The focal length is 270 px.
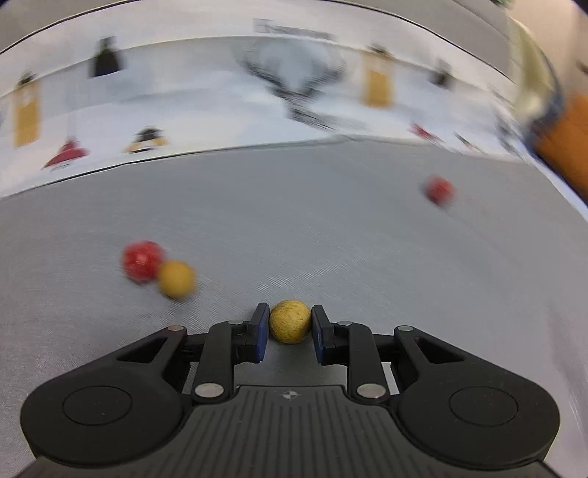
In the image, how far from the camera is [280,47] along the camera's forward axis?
33.9 centimetres

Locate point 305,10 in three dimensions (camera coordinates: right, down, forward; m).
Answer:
(0.022, -0.372, 0.313)

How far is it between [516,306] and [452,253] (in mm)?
82

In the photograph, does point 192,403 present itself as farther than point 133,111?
No

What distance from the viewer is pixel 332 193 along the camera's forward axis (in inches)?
10.22

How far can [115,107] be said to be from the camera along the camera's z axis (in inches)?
12.03

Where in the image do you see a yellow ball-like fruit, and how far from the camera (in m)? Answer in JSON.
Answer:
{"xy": [290, 321], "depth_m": 0.125}

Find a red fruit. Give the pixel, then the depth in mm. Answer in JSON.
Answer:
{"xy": [141, 260], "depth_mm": 160}

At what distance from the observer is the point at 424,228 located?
236mm

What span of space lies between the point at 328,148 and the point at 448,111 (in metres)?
0.365

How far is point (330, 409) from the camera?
51mm

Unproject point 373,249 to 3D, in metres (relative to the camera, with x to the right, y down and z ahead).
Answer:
(0.064, 0.002, 0.210)

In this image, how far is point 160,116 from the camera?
331mm

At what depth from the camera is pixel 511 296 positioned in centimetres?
18.7

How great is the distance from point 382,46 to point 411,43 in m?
0.070

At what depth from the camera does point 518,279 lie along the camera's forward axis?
202mm

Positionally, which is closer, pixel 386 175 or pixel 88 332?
pixel 88 332

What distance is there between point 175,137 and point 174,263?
23.4 cm

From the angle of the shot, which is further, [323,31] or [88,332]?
[323,31]
